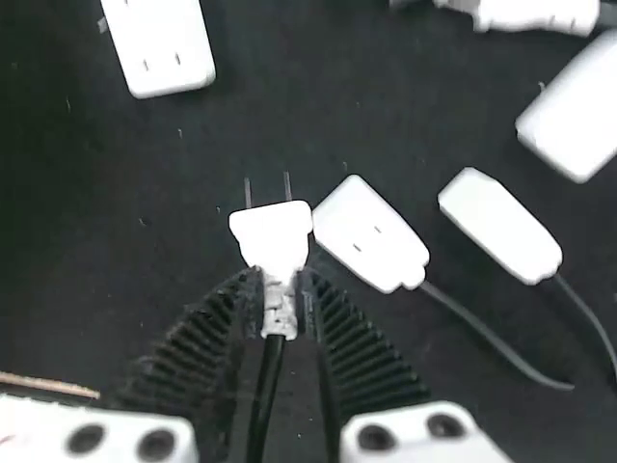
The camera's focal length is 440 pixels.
Tell me which of the spot at pixel (522, 258) and the spot at pixel (86, 295) sits nearer to the lens.
The spot at pixel (522, 258).

Pick the nearer of the spot at pixel (468, 396) and the outlet block at (369, 235).
The outlet block at (369, 235).

Looking at this photo, what's the depth of the spot at pixel (489, 298) (centimetres)?
22.2 cm.

How far off is the spot at pixel (319, 233) from whoever took this picture (centimetres)?
18.7 cm.

